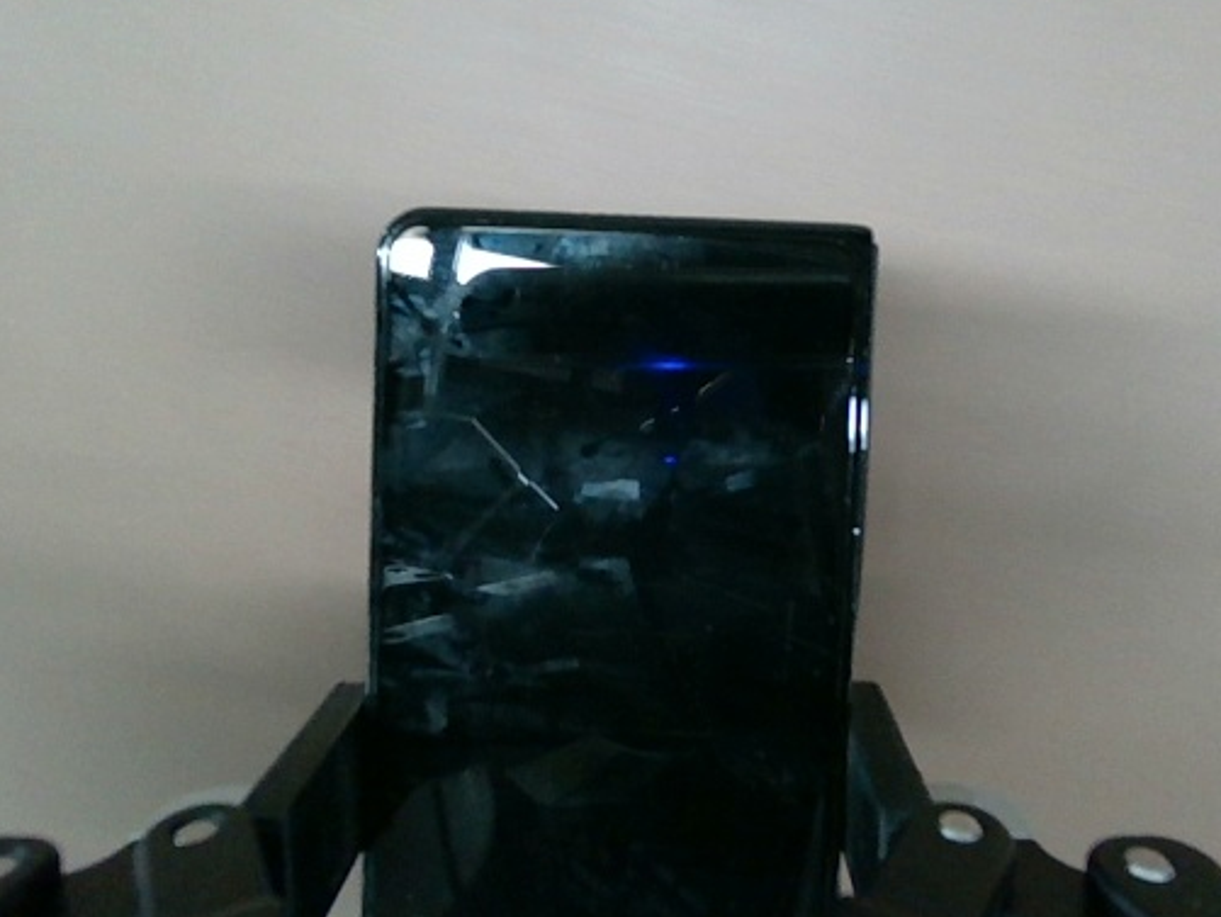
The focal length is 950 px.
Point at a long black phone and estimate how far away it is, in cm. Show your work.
Position in the image: (621, 402)
Opposite edges: (373, 571), (857, 582)
Span in pixels = sqrt((857 - 373)**2 + (582 - 571)**2) = 484 px
Real span ~ 6.7 cm
Distance from the camera = focal length * real span / span in pixels = 950 * 6.7 / 484 = 13.2 cm
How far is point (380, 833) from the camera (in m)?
0.131
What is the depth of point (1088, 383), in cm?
19.7
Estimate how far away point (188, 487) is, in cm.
21.3
